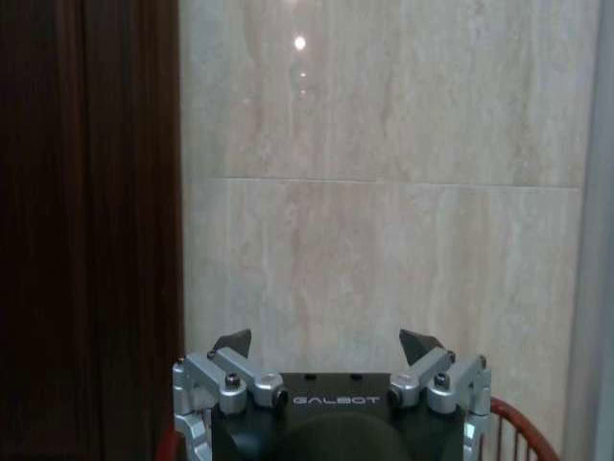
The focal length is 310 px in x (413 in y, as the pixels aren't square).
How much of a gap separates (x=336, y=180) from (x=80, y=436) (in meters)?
0.542

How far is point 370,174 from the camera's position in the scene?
379 mm

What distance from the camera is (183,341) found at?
386mm

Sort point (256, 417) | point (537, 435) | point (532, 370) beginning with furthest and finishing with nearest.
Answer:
point (532, 370)
point (537, 435)
point (256, 417)

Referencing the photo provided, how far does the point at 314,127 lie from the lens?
37.5cm

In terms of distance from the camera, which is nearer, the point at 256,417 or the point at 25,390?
the point at 256,417

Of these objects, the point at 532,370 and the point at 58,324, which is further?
the point at 58,324

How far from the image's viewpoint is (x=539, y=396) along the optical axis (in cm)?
39.7

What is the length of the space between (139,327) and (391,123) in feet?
1.195

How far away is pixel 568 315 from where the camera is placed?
391 mm

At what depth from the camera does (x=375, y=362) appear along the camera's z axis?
1.292 ft

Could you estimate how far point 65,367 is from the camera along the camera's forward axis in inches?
20.09

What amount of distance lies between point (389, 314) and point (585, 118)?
0.975ft

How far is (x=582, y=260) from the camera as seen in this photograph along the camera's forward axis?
0.379 m

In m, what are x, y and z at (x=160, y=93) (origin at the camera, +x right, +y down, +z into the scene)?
(-0.173, -0.120, 0.354)

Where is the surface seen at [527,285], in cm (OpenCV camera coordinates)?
(27.3, 5.1, 38.8)

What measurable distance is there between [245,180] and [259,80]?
0.091 metres

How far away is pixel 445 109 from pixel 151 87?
348 mm

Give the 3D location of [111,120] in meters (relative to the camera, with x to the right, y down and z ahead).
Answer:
(-0.307, -0.129, 0.473)

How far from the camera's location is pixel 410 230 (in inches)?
15.10

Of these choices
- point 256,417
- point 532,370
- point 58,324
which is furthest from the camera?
point 58,324

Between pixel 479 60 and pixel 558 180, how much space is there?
0.489 ft

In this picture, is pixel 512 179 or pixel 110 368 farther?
pixel 110 368
